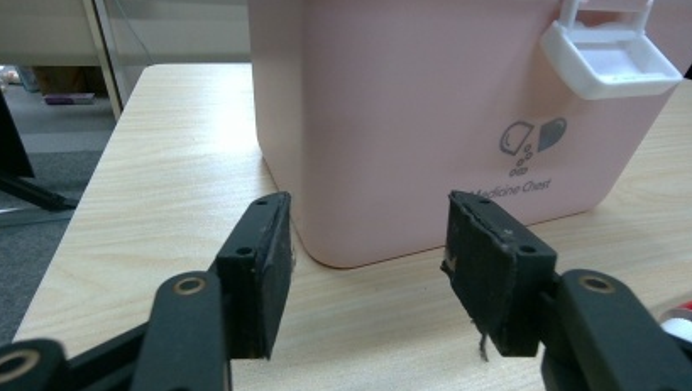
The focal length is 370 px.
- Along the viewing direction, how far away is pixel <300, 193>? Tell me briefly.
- The z-distance from the camera to pixel <300, 193> is 169 mm.
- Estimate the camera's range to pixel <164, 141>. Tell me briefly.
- The camera is separated from pixel <164, 141> by 274 mm.
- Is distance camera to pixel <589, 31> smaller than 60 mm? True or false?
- false
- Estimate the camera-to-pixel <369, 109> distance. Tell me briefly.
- The camera sees pixel <369, 109> at a depth of 135 mm.
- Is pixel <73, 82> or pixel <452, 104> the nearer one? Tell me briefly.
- Measured from the camera, the closer of pixel <73, 82> and pixel <452, 104> is pixel <452, 104>.
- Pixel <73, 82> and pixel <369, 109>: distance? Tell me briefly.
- Going straight from pixel <73, 82> to pixel <369, 109> covers 2214 mm.
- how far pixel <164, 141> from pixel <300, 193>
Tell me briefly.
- The straight-line distance between pixel <164, 141> and pixel <300, 193> is 161 mm.
